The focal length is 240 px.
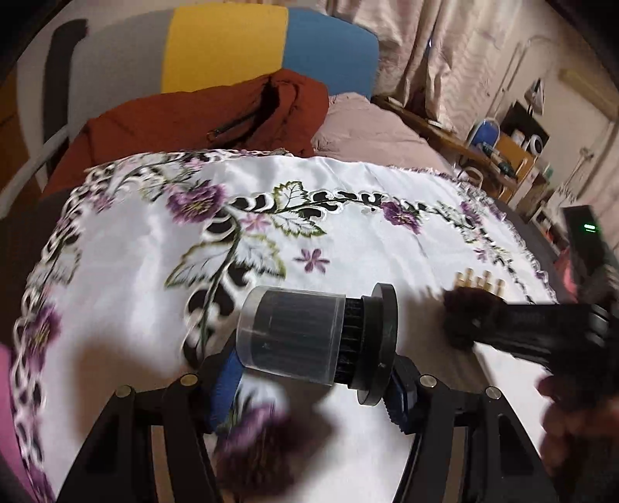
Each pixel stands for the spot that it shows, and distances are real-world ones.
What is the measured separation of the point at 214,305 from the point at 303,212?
0.421ft

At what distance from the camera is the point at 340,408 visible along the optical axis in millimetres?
125

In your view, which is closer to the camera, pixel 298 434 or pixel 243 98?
pixel 298 434

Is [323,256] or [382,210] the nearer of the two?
[323,256]

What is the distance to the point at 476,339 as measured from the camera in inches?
5.96

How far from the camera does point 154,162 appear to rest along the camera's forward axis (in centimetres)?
22.3

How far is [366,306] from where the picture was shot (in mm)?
91

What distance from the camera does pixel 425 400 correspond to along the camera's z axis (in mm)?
65

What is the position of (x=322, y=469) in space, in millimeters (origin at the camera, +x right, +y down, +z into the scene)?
(8, 111, 98)

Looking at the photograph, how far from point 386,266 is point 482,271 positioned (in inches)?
6.58

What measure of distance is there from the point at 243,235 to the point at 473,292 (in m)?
0.195

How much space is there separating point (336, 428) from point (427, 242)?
0.225 metres

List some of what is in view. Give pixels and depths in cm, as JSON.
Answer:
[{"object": "rust-red jacket", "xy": [201, 116], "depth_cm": 40.2}, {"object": "black filter cartridge", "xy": [317, 341], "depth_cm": 8.2}]

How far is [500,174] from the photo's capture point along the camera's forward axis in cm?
111.0

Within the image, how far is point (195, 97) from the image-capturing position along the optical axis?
42.9 centimetres

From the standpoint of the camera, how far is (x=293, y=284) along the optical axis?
17.2cm

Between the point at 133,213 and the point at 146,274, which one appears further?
the point at 133,213

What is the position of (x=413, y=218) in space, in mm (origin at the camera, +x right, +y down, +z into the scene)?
(137, -68, 280)
